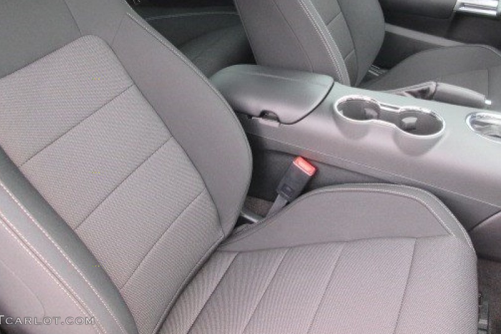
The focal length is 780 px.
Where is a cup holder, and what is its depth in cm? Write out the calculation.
Position in the image: (390, 116)
Edges: (335, 104), (443, 126)
Apparent size = sqrt((443 - 335)^2 + (126 - 104)^2) = 110 px
Physical size ≈ 19.9 cm
Depth = focal length * physical size / apparent size = 780 * 19.9 / 110 = 141.1 cm
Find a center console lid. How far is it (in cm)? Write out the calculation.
Position in the image: (271, 91)
Edges: (214, 85), (325, 96)
Apparent size = sqrt((325 - 214)^2 + (96 - 85)^2) = 112 px
Physical size ≈ 21.0 cm
Depth = focal length * physical size / apparent size = 780 * 21.0 / 112 = 146.2 cm
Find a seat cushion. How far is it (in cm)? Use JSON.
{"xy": [463, 74], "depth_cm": 171.1}
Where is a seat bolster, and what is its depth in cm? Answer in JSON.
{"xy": [157, 71], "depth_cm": 128.3}
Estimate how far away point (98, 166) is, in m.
1.16
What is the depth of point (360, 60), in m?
1.73
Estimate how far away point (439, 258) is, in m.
1.20
